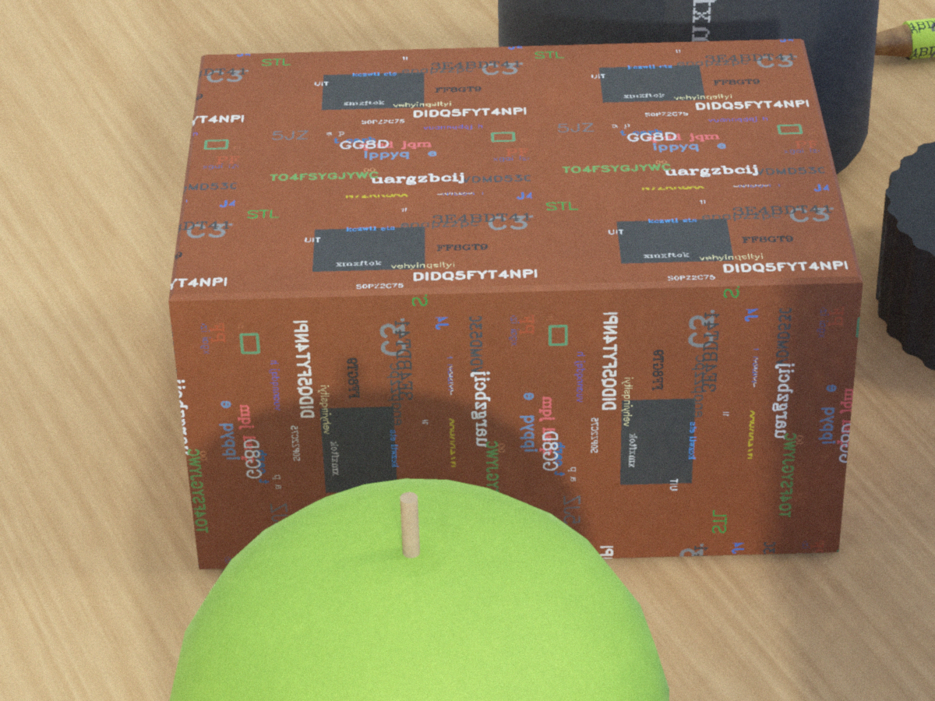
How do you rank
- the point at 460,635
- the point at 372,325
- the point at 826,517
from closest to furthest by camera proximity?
the point at 460,635
the point at 372,325
the point at 826,517

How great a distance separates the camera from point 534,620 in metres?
0.354

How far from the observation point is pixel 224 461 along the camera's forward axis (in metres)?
0.446

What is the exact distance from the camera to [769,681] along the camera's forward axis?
436mm

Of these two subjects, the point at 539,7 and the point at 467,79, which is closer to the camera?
the point at 467,79

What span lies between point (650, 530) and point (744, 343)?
0.145 feet

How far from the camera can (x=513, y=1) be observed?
1.767ft

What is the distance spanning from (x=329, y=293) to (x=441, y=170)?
0.041m

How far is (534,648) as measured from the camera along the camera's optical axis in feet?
1.152

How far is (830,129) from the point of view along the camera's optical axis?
542mm

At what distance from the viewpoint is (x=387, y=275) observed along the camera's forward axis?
0.428 m

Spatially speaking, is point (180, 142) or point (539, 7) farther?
point (180, 142)

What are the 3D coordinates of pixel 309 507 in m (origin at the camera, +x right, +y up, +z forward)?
(-0.024, -0.024, 0.378)

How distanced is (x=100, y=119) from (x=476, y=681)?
276 millimetres

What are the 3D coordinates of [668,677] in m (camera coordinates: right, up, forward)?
(0.035, -0.057, 0.437)

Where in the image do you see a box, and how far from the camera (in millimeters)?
(520, 290), 425 millimeters

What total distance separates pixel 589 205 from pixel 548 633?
4.41 inches

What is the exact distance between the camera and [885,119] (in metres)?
0.582
